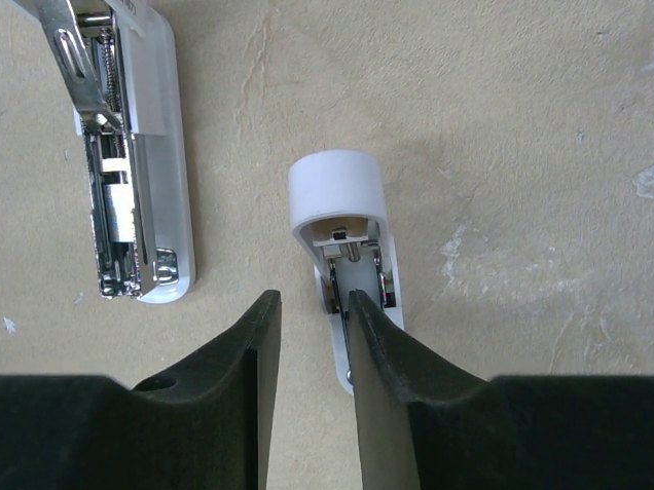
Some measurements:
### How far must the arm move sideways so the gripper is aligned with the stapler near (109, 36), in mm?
Left 59 mm

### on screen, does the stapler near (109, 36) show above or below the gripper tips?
Above

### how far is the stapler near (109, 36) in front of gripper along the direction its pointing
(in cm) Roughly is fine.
~5 cm

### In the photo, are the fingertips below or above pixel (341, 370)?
Above

